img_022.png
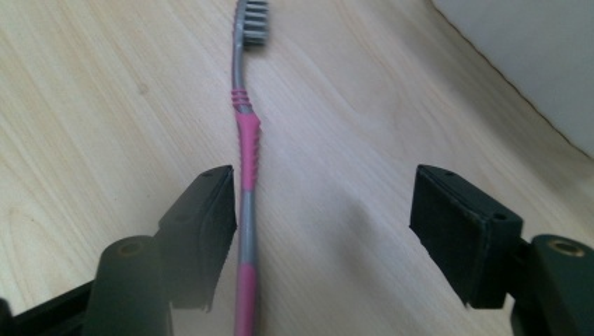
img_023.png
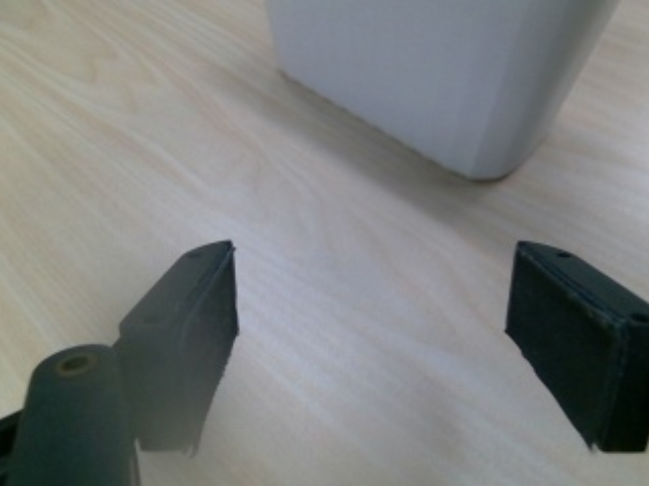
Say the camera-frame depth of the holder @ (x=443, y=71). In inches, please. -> 6.3
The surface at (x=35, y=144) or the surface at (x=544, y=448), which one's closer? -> surface at (x=544, y=448)
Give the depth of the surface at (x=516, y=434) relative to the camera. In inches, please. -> 5.7
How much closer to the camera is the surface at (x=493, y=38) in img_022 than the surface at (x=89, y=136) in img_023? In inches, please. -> 3.1
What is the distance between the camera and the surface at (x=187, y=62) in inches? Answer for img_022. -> 6.4
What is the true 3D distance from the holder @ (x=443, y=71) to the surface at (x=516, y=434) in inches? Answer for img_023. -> 5.1
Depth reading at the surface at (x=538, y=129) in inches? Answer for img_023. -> 6.7
